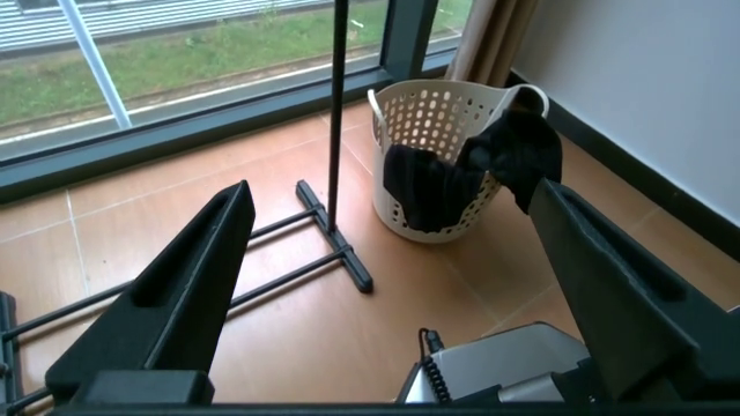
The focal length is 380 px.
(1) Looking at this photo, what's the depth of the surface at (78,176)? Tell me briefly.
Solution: Maybe 108.6 centimeters.
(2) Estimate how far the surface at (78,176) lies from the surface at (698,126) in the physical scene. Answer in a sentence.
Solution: I get 182.7 centimeters.
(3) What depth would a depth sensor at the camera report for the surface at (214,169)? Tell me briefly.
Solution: About 119.6 centimeters.
